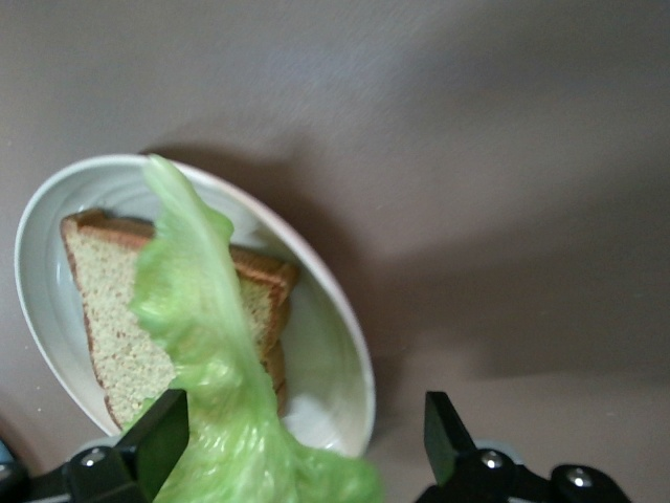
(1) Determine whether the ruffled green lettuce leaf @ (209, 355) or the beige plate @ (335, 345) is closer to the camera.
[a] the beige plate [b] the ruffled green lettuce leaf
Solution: b
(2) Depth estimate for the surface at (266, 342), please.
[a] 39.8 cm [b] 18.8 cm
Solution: b
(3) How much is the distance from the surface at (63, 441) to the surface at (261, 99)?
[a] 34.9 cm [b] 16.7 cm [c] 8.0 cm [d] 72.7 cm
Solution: a
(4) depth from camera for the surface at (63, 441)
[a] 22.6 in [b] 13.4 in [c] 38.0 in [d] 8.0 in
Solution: b
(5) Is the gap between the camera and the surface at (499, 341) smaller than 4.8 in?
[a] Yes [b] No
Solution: b
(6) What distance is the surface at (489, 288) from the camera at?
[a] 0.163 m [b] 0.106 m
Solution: a
